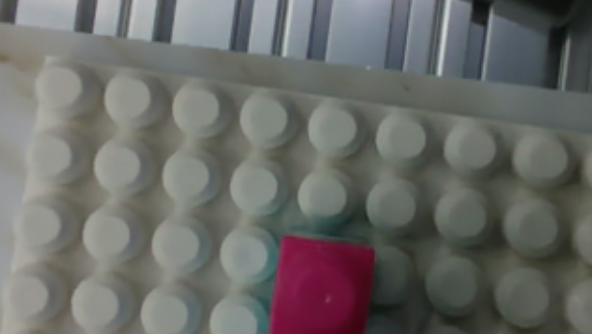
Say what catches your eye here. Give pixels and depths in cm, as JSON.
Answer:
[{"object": "pink brick", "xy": [319, 316], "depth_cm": 25.3}]

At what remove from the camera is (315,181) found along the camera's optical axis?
38.9 centimetres

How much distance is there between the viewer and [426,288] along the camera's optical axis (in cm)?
39.2

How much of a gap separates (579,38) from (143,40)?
222 mm

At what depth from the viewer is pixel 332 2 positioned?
0.43 metres

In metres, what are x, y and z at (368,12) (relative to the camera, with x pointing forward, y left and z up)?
(0.432, -0.037, 0.079)

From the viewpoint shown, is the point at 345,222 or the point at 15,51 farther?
the point at 15,51

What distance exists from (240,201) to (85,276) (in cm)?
8.0

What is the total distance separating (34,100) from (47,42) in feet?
0.10

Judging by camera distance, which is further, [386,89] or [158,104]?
[386,89]

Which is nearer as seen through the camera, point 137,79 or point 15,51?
point 137,79

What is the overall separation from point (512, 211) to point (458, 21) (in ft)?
0.34

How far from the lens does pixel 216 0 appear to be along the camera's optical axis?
434 mm

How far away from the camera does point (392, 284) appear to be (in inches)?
15.29

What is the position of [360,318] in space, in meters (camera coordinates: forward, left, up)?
(0.259, -0.020, -0.046)

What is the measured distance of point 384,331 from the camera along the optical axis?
389 mm

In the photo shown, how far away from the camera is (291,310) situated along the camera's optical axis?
25.7 centimetres

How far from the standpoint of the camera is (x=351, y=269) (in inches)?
10.12
